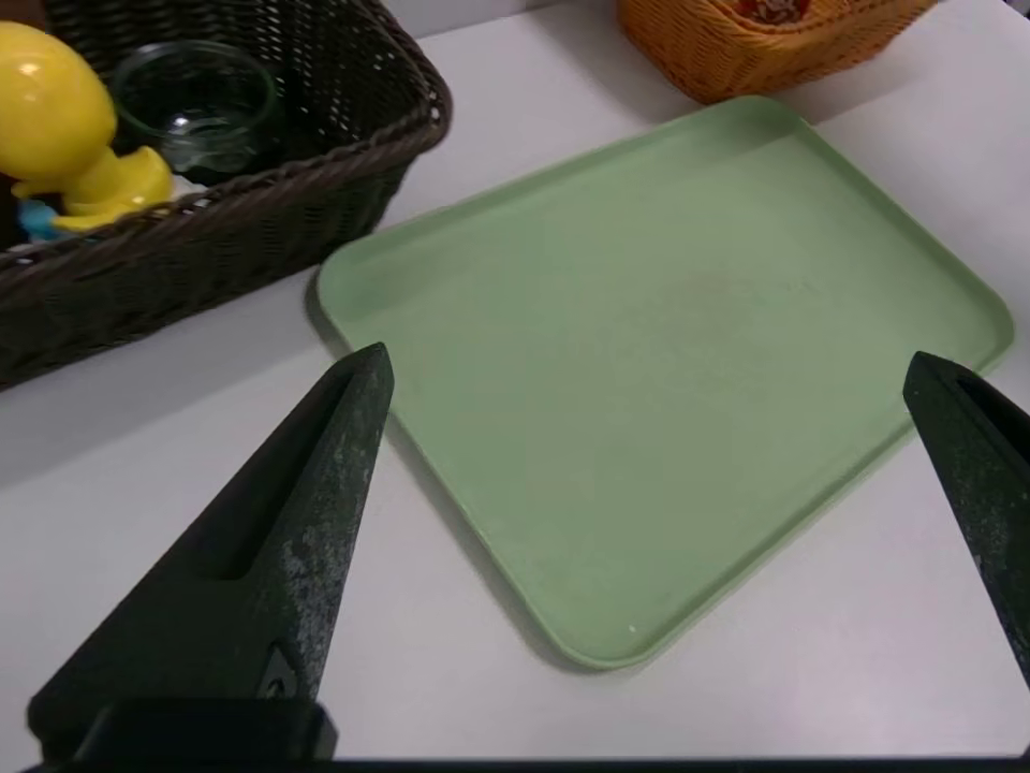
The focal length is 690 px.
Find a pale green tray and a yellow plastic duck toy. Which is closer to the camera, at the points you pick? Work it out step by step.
Pale green tray: pixel (653, 318), depth ≈ 41.6 cm
Yellow plastic duck toy: pixel (24, 98), depth ≈ 24.7 cm
Comparison: 24.7 < 41.6
Closer to the camera: yellow plastic duck toy
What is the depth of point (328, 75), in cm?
39.1
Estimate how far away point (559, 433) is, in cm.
36.5
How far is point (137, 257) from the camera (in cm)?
27.2
